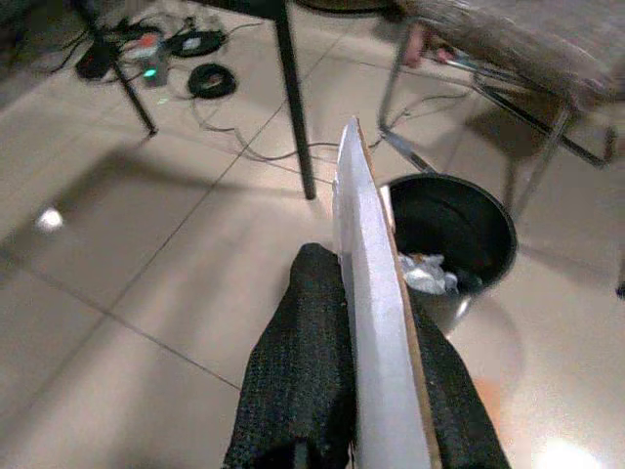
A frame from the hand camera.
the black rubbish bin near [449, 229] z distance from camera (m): 0.764
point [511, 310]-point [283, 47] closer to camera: point [283, 47]
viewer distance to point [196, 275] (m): 0.910
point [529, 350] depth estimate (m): 0.753
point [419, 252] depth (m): 0.826
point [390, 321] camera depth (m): 0.060
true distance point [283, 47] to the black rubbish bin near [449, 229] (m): 0.451
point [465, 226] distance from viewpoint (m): 0.735
